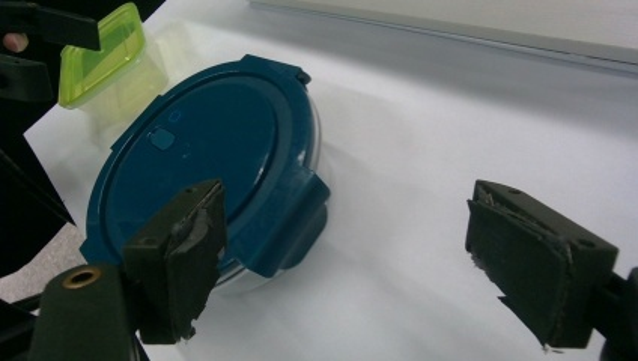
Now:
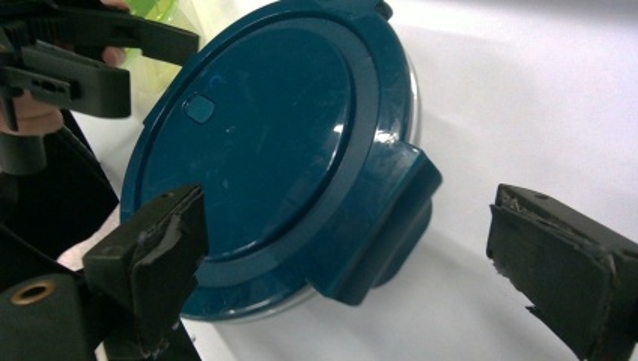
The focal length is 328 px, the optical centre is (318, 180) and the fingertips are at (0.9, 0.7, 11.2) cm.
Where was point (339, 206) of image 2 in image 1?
[261, 209]
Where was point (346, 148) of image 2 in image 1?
[268, 170]
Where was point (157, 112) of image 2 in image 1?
[124, 139]
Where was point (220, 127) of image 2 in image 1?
[178, 153]
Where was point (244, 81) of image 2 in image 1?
[199, 120]
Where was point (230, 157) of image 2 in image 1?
[186, 176]
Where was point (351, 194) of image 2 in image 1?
[269, 201]
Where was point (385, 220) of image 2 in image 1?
[291, 216]
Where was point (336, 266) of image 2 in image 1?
[255, 245]
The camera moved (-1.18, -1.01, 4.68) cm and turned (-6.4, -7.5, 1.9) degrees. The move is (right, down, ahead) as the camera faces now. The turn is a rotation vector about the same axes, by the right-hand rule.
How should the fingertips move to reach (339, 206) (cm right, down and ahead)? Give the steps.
Same point in image 1: (261, 209)
Lens distortion: small
With the camera's turn undone = (261, 209) rotated by (6.4, 7.5, -1.9) degrees = (305, 173)
Disparity in x = 305 − 339 = -34 px
Pixels from centre = 305 − 318 = -13 px
Depth = (focal length × move right − pixels from centre × move ahead) ÷ disparity = (328 × (-1.18) − (-13) × 4.68) ÷ (-34) = (-387.04 − (-60.84)) ÷ (-34) = -326.2 ÷ (-34) = 9.6 cm
Right of the camera = (x − centre x) × depth ÷ focal length = (339 − 318) × 9.6 ÷ 328 = 0.6 cm
Down from the camera = (y − centre y) × depth ÷ focal length = (206 − 180) × 9.6 ÷ 328 = 0.8 cm
From the fingertips = (right, down, depth) − fingertips = (0.6, 0.8, 9.6) − (0.9, 0.7, 11.2) = (-0.3, 0.1, -1.6) cm
Between the fingers? yes
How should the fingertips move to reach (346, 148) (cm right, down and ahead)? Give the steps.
Same point in image 1: (268, 170)
Lens distortion: small
With the camera's turn undone = (268, 170) rotated by (6.4, 7.5, -1.9) degrees = (310, 134)
Disparity in x = 310 − 346 = -36 px
Pixels from centre = 310 − 318 = -8 px
Depth = (focal length × move right − pixels from centre × move ahead) ÷ disparity = (328 × (-1.18) − (-8) × 4.68) ÷ (-36) = (-387.04 − (-37.44)) ÷ (-36) = -349.6 ÷ (-36) = 9.7 cm
Right of the camera = (x − centre x) × depth ÷ focal length = (346 − 318) × 9.7 ÷ 328 = 0.8 cm
Down from the camera = (y − centre y) × depth ÷ focal length = (148 − 180) × 9.7 ÷ 328 = -0.9 cm
From the fingertips = (right, down, depth) − fingertips = (0.8, -0.9, 9.7) − (0.9, 0.7, 11.2) = (-0.1, -1.6, -1.5) cm
Between the fingers? no
